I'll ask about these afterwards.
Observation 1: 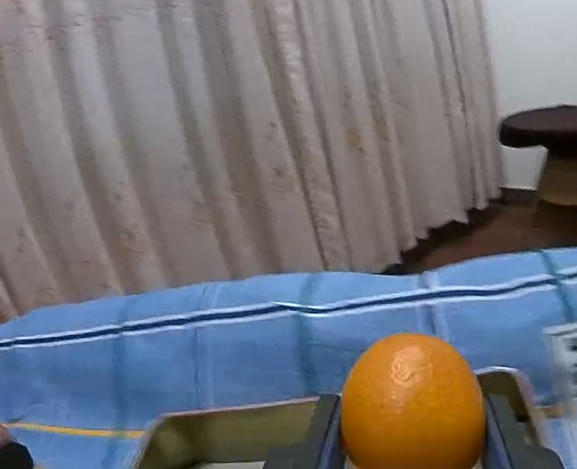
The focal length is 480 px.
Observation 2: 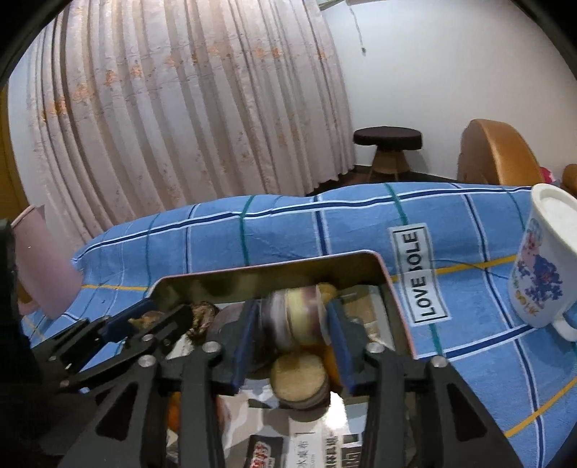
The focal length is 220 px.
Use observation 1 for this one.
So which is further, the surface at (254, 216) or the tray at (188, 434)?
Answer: The surface at (254, 216)
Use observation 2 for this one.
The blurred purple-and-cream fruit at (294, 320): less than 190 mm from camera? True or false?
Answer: True
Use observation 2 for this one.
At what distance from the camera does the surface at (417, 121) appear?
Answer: Around 1622 mm
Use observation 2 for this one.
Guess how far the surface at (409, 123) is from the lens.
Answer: Around 1694 mm
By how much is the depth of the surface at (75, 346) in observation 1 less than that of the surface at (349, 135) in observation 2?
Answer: 1671 mm
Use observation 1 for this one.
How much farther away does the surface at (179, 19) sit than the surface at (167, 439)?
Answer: Around 938 mm
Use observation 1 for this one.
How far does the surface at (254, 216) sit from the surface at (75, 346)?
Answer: Around 1077 mm
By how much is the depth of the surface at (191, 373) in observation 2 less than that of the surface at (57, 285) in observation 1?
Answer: 966 mm
